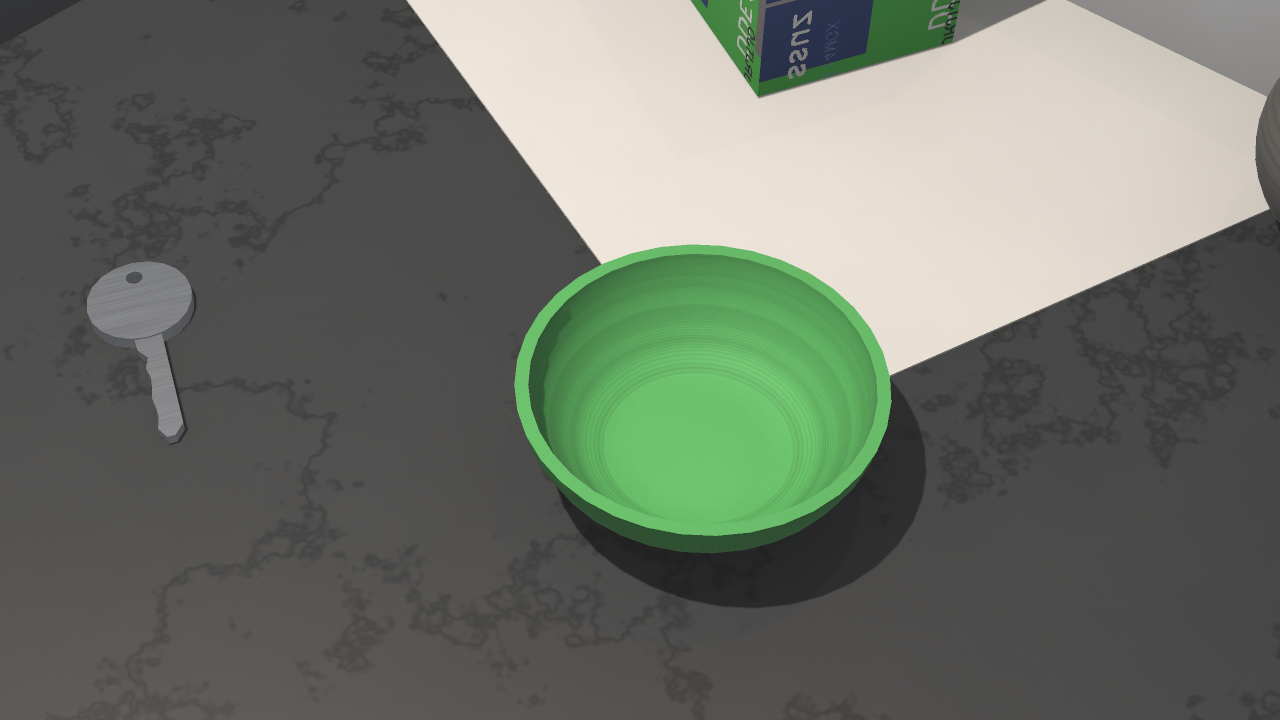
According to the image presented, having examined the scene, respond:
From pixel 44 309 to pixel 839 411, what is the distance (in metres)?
0.194

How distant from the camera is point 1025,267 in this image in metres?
0.470

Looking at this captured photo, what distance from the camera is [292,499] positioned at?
0.420 metres

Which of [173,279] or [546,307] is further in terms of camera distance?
[173,279]

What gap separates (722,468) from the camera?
42.2cm

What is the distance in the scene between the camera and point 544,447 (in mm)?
395

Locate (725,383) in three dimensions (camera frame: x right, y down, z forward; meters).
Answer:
(0.020, 0.005, 0.438)

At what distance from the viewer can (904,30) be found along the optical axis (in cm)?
51.2

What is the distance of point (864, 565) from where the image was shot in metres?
0.412

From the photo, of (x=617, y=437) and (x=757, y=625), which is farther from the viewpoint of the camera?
(x=617, y=437)

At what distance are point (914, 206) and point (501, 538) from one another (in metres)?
0.146

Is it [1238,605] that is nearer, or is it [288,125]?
[1238,605]

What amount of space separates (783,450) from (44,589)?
0.542 feet

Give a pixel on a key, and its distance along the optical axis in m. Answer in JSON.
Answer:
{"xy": [146, 326], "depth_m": 0.448}

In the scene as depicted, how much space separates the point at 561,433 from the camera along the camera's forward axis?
0.419 m

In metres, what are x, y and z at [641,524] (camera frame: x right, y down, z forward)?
(0.000, 0.034, 0.383)

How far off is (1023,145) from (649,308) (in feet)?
0.411

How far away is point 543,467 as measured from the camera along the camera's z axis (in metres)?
0.396
